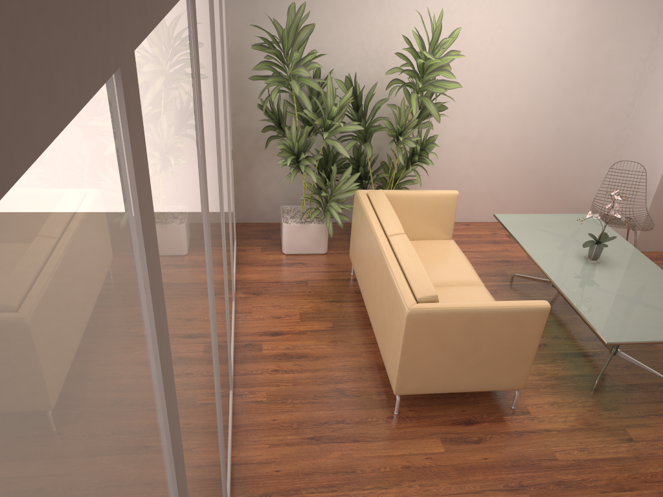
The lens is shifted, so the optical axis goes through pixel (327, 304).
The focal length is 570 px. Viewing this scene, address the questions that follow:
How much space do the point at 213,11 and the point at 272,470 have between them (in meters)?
2.32

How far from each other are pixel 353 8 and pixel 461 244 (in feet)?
7.80

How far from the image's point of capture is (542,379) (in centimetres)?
398

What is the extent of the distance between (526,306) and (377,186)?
98.1 inches

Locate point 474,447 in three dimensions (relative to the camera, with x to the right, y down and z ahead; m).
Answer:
(0.88, 0.86, 3.41)

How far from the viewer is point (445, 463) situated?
3293mm

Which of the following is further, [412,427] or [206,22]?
[412,427]

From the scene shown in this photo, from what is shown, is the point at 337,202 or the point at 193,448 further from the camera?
the point at 337,202

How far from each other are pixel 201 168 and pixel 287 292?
3068 mm

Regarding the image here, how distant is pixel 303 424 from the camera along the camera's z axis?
3498mm

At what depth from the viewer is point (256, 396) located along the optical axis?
12.1ft

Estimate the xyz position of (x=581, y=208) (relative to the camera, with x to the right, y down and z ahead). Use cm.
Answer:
(277, -104, 624)

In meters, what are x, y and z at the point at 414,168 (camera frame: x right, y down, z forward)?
(0.84, -1.30, 5.50)

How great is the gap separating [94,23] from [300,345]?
145 inches

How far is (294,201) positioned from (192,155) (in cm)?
438

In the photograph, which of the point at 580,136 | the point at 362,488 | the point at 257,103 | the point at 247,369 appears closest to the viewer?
the point at 362,488

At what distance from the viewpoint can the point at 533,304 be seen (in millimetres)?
3293

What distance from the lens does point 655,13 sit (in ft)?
17.1

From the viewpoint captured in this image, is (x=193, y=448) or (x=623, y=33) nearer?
(x=193, y=448)

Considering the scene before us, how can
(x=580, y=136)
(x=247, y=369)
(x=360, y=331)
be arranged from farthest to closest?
(x=580, y=136), (x=360, y=331), (x=247, y=369)

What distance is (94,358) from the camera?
52cm

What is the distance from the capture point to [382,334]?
3.78 meters

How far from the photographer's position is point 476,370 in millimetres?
3479
